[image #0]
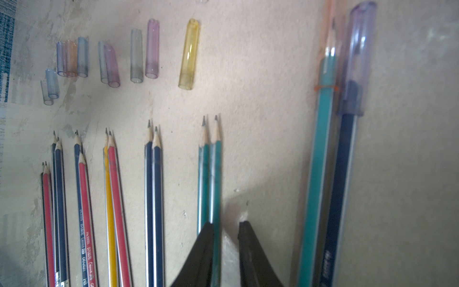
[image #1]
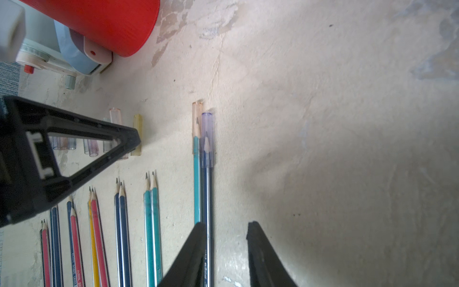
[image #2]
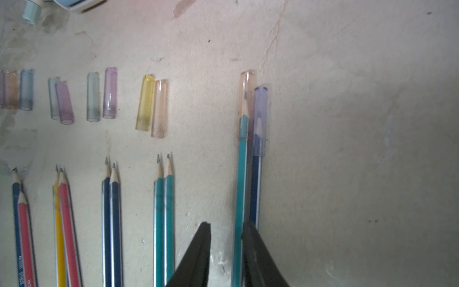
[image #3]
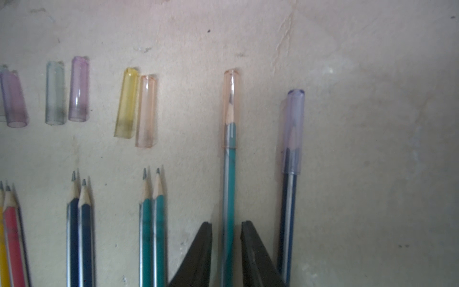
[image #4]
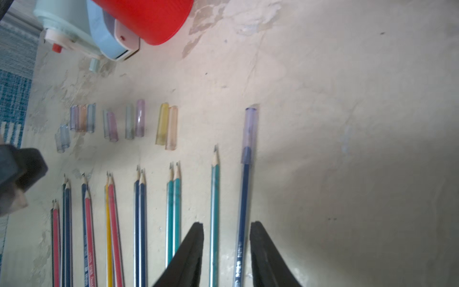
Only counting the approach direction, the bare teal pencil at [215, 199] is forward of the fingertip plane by 52 millimetres.
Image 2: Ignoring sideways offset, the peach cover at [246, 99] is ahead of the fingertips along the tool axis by 66 millimetres.
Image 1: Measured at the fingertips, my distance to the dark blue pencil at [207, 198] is 52 millimetres.
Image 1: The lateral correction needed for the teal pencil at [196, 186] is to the left.
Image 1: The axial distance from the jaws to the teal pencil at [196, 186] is 53 millimetres.
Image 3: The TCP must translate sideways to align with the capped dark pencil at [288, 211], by 36 millimetres to the right.
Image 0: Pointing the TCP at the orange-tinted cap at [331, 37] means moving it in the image up.
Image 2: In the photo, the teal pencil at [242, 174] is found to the right of the gripper.
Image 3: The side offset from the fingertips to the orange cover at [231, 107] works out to 2 millimetres to the right.
